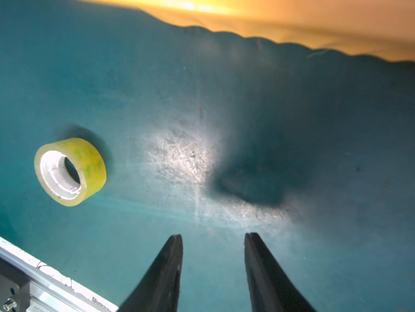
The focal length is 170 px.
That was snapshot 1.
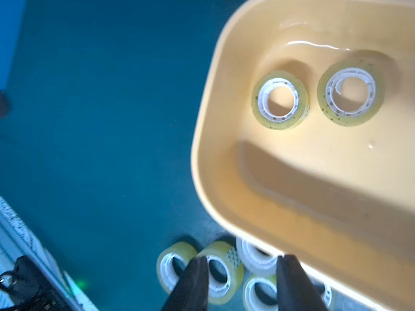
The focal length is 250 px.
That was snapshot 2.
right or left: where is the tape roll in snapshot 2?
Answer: right
